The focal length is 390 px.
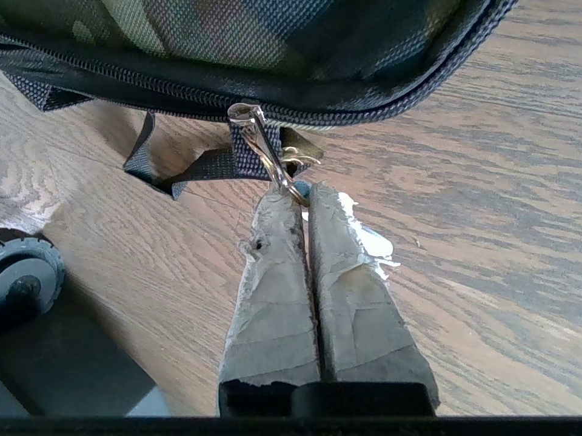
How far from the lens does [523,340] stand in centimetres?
29.6

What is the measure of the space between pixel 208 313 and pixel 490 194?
32.8 centimetres

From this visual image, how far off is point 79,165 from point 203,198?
16.9 centimetres

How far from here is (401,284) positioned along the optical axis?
1.048 feet

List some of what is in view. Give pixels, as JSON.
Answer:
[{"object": "clip", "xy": [371, 240]}]

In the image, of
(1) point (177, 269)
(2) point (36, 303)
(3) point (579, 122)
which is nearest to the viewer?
(3) point (579, 122)

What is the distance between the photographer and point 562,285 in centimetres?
26.5

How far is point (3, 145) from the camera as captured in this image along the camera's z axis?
0.473 meters

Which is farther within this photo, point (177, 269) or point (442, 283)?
point (177, 269)

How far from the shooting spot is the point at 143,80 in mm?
130

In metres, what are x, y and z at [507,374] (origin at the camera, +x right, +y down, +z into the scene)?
(0.171, 0.124, 0.316)

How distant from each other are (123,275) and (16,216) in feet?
0.695

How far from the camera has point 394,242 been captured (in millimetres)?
303

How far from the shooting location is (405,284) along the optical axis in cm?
31.8

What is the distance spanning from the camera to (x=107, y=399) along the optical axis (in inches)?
17.82

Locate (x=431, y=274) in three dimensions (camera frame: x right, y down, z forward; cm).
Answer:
(10.6, 4.3, 30.2)

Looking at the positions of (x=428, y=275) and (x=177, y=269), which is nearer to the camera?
(x=428, y=275)

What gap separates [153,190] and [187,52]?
0.290 m
